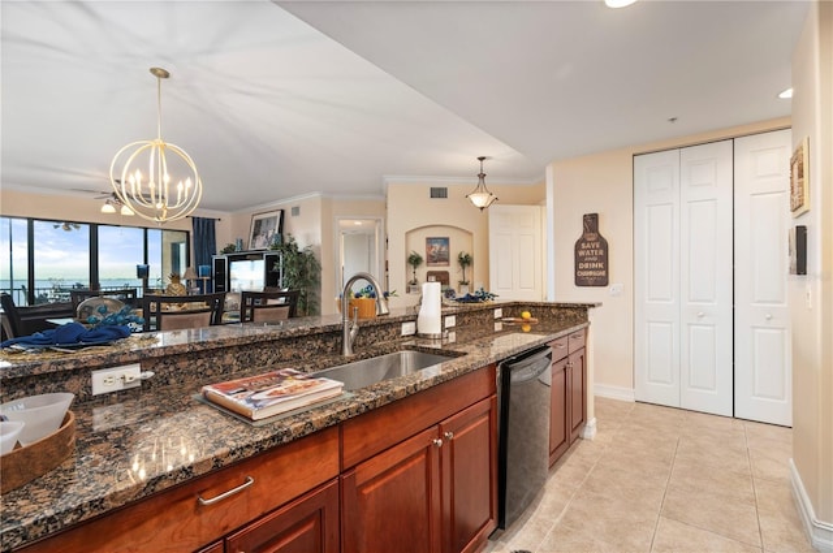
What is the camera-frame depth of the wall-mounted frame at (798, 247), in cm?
201.8
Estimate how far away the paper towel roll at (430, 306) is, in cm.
230.5
